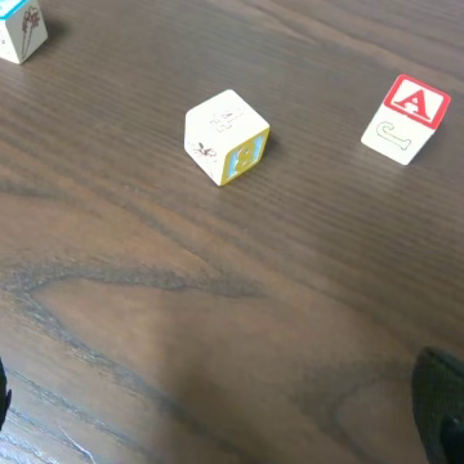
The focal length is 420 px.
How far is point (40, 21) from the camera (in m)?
0.25
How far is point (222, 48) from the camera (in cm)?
27.1
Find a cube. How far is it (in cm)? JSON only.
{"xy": [227, 129], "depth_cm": 20.1}
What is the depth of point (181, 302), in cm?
19.1
